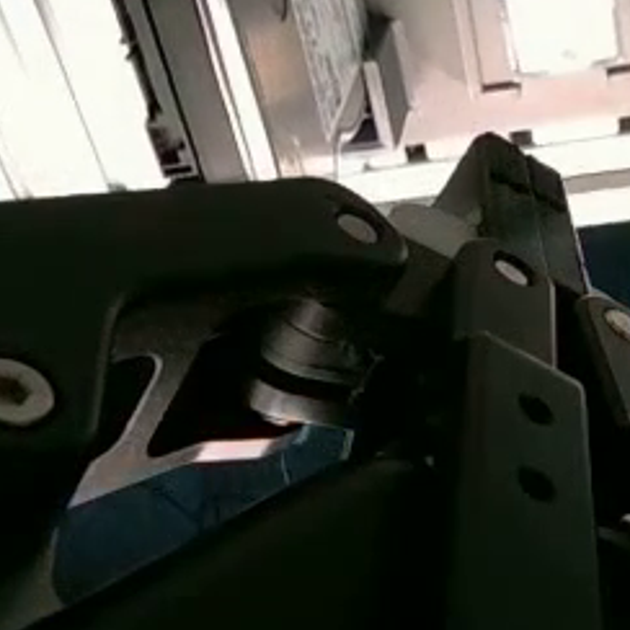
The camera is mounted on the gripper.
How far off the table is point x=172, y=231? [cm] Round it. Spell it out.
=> twenty-seven centimetres
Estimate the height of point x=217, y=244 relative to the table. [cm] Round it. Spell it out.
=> twenty-six centimetres
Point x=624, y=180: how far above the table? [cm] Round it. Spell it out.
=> zero centimetres
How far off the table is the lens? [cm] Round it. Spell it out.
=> thirty-five centimetres
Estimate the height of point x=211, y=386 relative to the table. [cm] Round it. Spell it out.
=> twenty-six centimetres
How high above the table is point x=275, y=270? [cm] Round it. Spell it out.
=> twenty-six centimetres
